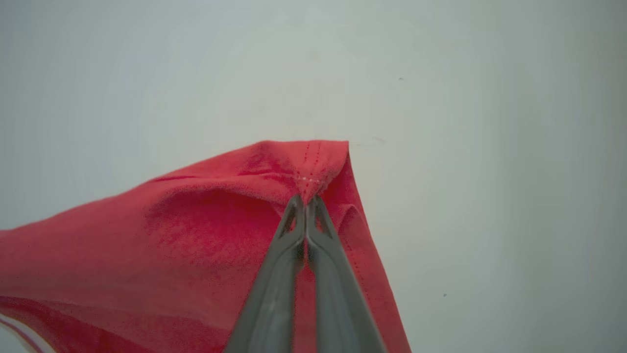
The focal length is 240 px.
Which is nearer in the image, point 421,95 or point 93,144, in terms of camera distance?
point 421,95

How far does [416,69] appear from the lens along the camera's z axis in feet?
1.419

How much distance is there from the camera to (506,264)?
413 millimetres

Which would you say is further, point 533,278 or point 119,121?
point 119,121

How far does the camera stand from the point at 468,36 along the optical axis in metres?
0.471

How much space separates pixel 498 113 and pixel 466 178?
143mm

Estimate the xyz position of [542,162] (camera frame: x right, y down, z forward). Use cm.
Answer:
(41.0, -2.2, 41.3)

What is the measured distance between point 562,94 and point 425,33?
0.297m

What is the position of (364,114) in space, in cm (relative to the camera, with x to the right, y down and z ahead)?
(9.1, -10.6, 42.2)

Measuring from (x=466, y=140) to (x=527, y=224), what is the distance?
0.182m

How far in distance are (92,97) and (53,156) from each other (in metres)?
0.160

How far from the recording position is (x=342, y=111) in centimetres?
42.5

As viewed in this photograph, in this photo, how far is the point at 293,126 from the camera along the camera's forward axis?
1.421 feet

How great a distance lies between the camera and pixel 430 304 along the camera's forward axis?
428mm

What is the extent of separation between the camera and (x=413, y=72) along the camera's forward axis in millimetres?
431

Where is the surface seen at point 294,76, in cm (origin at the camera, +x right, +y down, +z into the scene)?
(-3.2, -17.6, 43.2)

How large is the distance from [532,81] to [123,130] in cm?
81.2

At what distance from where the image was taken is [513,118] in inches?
17.32

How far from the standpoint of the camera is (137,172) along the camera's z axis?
1.487ft

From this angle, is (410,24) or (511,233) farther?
(410,24)

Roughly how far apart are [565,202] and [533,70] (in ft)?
0.867
